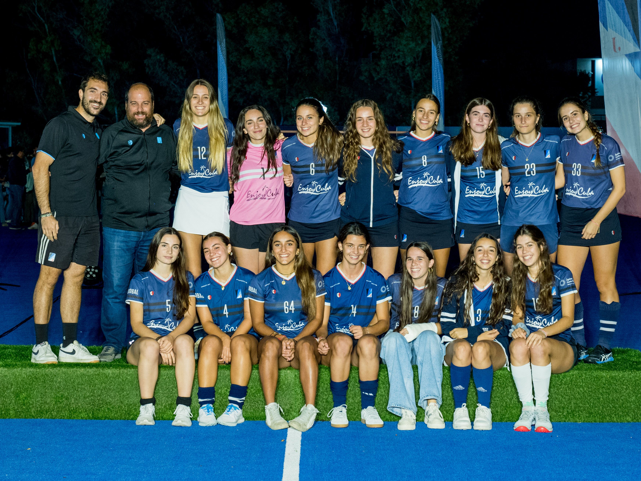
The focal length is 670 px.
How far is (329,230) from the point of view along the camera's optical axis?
192 inches

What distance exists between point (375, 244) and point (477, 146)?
1.02 m

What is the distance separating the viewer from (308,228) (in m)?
4.88

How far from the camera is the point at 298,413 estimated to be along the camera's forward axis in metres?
4.03

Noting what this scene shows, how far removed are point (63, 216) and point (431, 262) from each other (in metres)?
2.41

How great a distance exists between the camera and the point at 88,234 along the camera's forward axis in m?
4.44

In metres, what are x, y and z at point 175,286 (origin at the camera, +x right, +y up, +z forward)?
(-0.93, -0.29, 4.27)

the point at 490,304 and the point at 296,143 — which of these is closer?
the point at 490,304

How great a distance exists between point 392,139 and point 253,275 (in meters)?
1.50

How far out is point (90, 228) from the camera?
4.46 meters

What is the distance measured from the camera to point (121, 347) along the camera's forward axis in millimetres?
4555

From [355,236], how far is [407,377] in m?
0.97

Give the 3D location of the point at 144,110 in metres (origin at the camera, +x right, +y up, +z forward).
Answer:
(-1.20, 0.88, 4.54)

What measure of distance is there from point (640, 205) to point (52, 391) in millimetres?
5862

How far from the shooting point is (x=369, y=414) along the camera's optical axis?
152 inches

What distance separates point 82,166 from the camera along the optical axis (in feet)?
14.5

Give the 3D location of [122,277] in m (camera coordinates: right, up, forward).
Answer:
(-1.36, -0.25, 4.59)

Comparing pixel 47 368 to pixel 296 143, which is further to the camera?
pixel 296 143

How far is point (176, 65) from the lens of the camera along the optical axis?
90.8 ft

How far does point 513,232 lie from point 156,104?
24810mm
